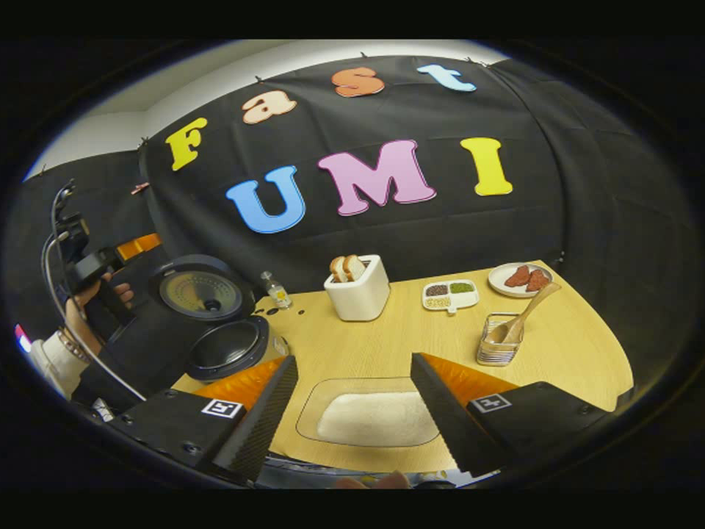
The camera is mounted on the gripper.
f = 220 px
How far does the point at column 382, row 129 lie from the point of view of this shot? No need to be exact. Reply in plain English. The point at column 382, row 129 sits 595 mm from the camera.
I'm trying to figure out how much farther back the point at column 409, row 260 is than the point at column 404, row 323. Any idea? No need to be exact. Reply in plain English. The difference in camera distance, the point at column 409, row 260 minus the point at column 404, row 323, is 261 mm.
For the log: distance between the point at column 353, row 287 and the point at column 344, row 123? No need to be exact. Reply in plain English. The distance of the point at column 353, row 287 from the point at column 344, row 123 is about 622 mm.
the depth at the point at column 353, row 287? No need to be exact. Reply in plain English. The point at column 353, row 287 sits 566 mm from the camera.
